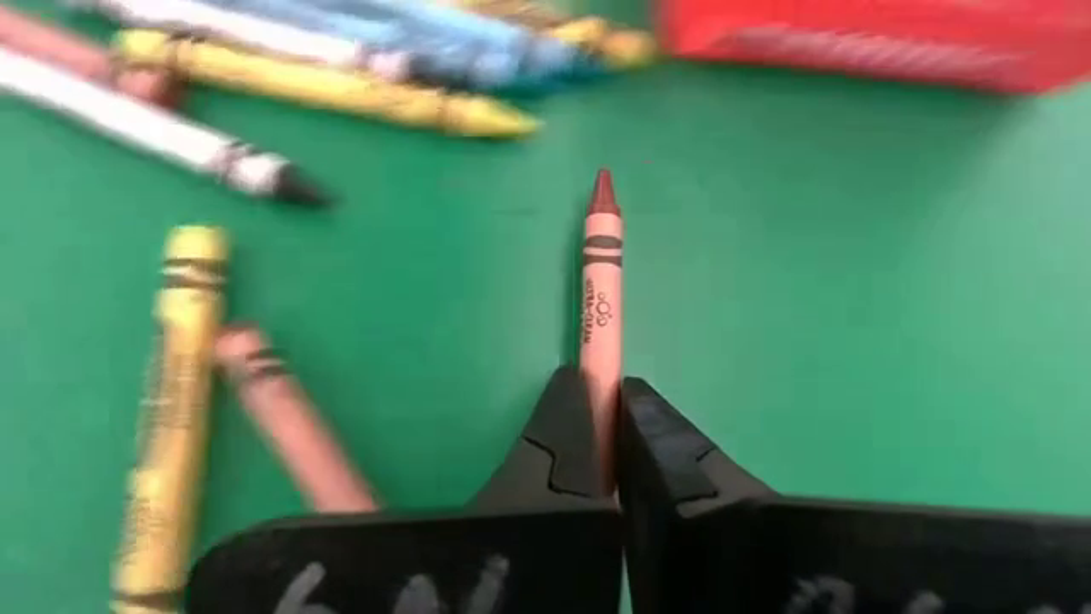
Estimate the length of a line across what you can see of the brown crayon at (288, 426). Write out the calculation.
True span ≈ 1.1 cm
Endpoints: (268, 441), (314, 409)
Span in pixels = √((314 − 268)² + (441 − 409)²) = 56 px
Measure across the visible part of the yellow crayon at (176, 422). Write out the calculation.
True span ≈ 1.2 cm
Endpoints: (144, 417), (206, 427)
Span in pixels = √((206 − 144)² + (427 − 417)²) = 63 px
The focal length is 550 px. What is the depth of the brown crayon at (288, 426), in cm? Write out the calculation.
Distance = focal length × true span / span in pixels = 550 × 1.1 / 56 = 10.8 cm
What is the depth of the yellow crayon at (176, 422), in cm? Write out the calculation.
Distance = focal length × true span / span in pixels = 550 × 1.2 / 63 = 10.5 cm
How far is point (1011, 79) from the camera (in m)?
0.159
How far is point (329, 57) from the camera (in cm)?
13.4
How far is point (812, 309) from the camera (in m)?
0.143
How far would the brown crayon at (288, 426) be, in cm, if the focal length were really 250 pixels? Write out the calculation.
Distance = focal length × true span / span in pixels = 250 × 1.1 / 56 = 4.9 cm
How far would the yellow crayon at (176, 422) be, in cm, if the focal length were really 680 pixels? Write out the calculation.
Distance = focal length × true span / span in pixels = 680 × 1.2 / 63 = 13.0 cm
